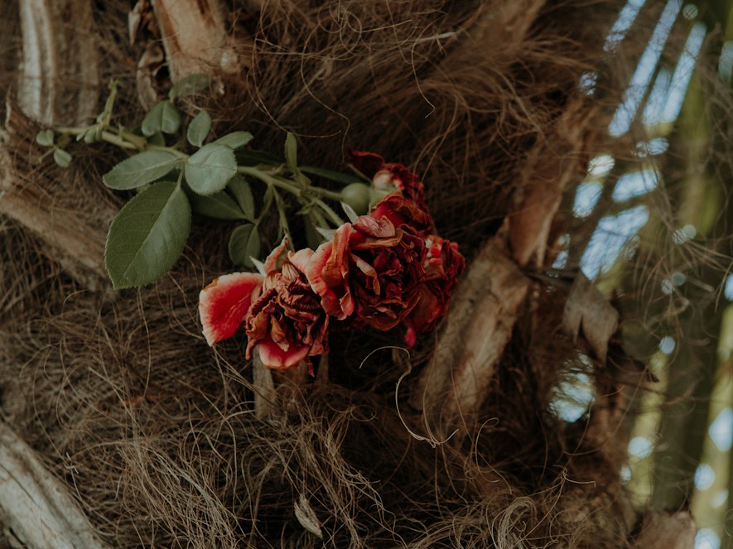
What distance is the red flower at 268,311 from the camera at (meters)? About 0.820 m.
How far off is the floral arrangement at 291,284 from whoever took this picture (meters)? About 0.817 m.
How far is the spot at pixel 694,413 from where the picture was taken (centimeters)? About 103.2 cm.
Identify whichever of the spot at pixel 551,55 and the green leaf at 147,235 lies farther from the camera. The spot at pixel 551,55.
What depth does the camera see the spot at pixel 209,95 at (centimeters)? About 91.8 cm.
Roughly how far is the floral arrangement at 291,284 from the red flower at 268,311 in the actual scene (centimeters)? About 1.7 cm.
